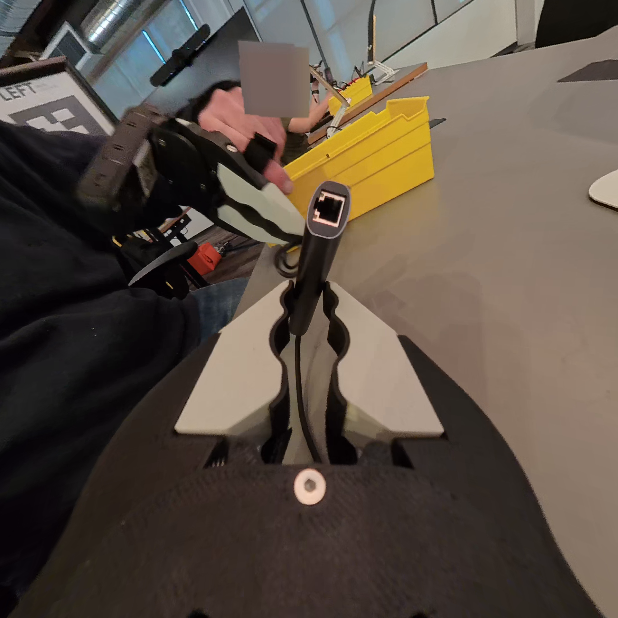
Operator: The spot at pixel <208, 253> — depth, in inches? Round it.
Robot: About 127 in.
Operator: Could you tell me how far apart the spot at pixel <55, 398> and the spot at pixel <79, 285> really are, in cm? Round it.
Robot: About 14 cm.
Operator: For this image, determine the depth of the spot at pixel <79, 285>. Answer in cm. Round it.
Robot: About 31 cm.
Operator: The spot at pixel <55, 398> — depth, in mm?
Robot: About 238 mm.
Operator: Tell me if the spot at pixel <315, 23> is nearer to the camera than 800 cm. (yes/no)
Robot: Yes.
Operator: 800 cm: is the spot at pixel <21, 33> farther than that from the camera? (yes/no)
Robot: No.
